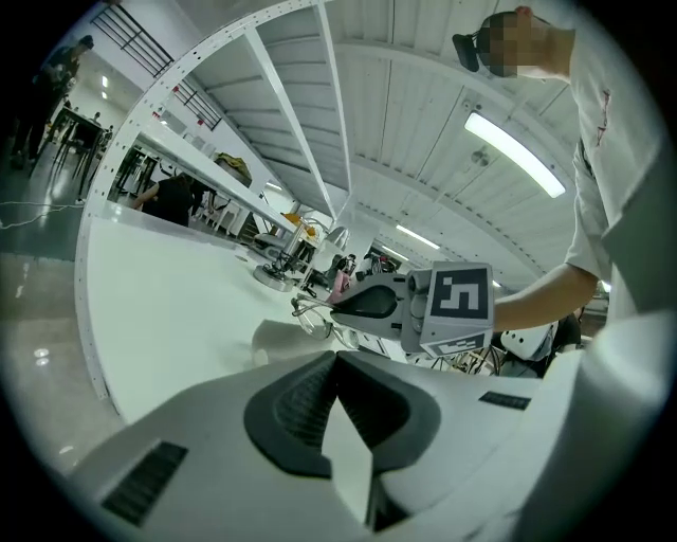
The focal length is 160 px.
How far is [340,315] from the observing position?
21.1 cm

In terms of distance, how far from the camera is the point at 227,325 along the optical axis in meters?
0.212

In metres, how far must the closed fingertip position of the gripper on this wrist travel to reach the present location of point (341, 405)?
0.145

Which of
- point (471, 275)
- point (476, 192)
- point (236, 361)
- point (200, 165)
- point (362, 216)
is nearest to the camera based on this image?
point (471, 275)

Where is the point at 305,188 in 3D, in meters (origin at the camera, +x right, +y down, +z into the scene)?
(-0.292, -0.751, 1.408)

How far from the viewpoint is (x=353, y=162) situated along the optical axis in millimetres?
2542

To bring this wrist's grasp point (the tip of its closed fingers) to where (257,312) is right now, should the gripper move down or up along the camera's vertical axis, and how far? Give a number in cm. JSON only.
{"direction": "down", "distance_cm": 3.8}

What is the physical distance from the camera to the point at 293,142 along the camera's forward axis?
0.777 meters

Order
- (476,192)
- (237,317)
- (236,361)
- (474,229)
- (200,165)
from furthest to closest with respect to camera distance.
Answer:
(474,229)
(476,192)
(200,165)
(237,317)
(236,361)

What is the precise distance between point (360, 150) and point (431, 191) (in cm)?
140.5

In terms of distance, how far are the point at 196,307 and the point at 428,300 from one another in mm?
316

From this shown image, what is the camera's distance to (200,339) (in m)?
0.154

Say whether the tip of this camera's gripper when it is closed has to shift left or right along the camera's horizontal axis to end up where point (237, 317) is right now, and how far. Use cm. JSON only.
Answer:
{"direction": "left", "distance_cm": 18.1}

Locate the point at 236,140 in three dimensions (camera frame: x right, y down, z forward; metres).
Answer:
(-2.225, -2.862, 2.648)

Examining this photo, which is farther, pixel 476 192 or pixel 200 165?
pixel 476 192

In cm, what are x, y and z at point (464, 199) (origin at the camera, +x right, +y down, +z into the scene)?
(214.1, -114.0, 210.7)

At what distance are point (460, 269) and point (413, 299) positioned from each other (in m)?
0.060

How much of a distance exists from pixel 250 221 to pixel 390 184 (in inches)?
140.85

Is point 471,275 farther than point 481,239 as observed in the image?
No

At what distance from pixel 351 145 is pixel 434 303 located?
9.978 ft

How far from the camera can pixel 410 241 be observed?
13.851ft

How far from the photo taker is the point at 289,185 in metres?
1.548

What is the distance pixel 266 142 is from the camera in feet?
2.893

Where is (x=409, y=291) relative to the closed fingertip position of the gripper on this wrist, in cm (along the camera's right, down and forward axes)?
(8.0, -2.5, 6.9)

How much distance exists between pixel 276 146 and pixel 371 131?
1.811 meters

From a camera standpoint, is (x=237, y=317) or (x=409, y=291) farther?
(x=237, y=317)

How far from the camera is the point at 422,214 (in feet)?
10.724
